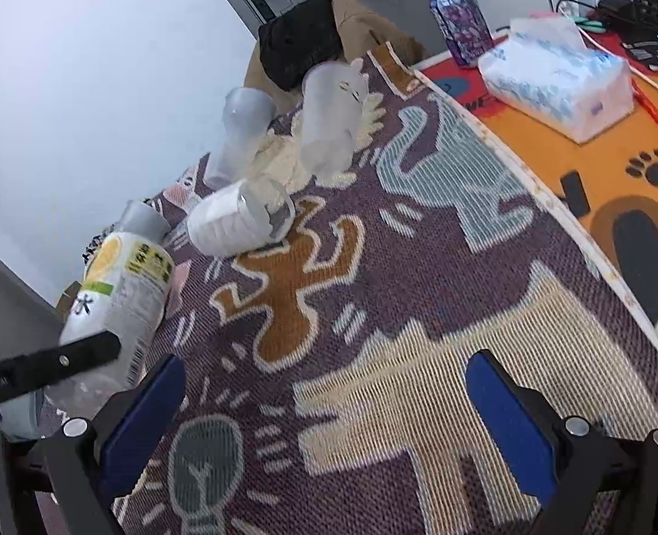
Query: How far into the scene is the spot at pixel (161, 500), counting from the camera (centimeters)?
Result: Depth: 20.8 cm.
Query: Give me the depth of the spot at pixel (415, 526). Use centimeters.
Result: Looks like 13.2 cm.
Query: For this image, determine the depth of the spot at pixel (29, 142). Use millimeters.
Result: Roughly 1471 mm.
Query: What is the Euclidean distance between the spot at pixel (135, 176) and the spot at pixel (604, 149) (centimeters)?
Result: Somewhere around 211.6 cm.
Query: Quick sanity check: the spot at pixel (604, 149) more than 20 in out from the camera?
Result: No
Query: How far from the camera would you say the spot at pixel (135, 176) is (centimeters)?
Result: Approximately 178.9 cm.
